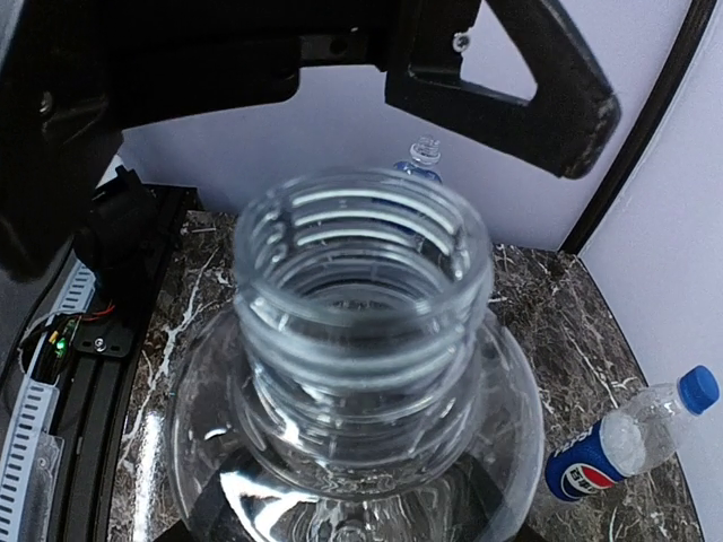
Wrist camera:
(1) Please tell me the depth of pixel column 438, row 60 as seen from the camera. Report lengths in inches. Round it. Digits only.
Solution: 4
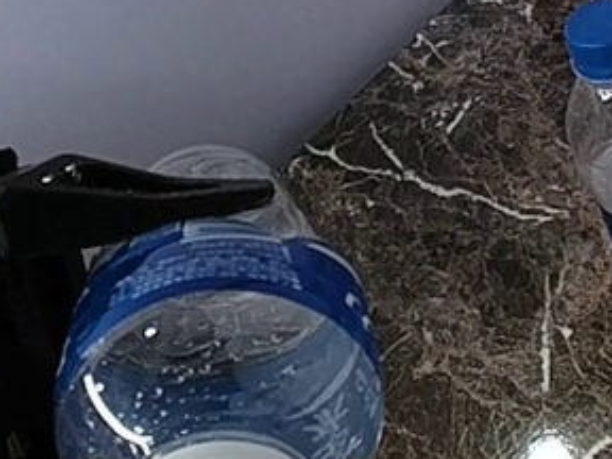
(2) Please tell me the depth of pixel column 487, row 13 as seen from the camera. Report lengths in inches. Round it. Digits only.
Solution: 27
